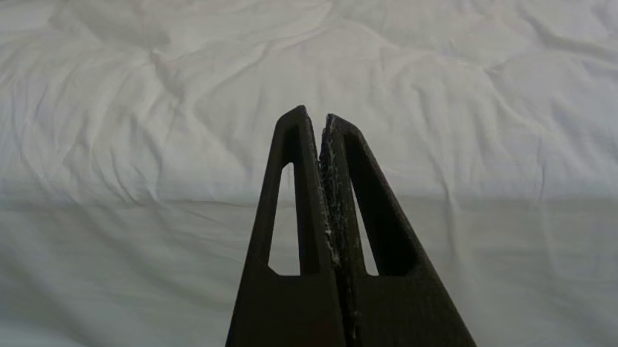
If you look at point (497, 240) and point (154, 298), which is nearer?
point (497, 240)

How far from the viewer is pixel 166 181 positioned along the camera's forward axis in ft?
1.23

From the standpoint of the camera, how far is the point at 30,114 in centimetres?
38.7

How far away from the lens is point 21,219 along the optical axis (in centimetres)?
38.5

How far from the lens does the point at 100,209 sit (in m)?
0.38

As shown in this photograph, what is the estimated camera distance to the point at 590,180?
1.263 ft

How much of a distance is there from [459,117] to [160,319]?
0.33 m

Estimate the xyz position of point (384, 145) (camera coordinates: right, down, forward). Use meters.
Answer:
(0.058, -0.023, 0.387)

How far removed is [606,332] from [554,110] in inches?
8.84

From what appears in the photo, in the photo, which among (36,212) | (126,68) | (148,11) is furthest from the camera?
(148,11)

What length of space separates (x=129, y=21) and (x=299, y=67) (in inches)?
7.52

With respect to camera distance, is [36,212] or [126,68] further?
[126,68]

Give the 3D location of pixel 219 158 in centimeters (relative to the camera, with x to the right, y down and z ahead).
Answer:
(-7.2, -1.2, 37.9)

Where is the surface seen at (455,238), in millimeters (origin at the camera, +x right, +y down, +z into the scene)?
(118, 52, 402)

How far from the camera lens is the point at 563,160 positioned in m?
0.39

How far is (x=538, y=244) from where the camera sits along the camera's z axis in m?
0.41

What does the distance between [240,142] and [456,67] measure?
0.688ft

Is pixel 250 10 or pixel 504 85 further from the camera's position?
pixel 250 10

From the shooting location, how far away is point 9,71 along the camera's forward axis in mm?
411

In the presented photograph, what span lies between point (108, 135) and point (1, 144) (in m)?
0.09

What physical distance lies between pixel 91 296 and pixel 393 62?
0.35 m

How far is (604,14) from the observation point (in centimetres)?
52.7

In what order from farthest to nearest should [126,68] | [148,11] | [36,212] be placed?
[148,11] > [126,68] > [36,212]
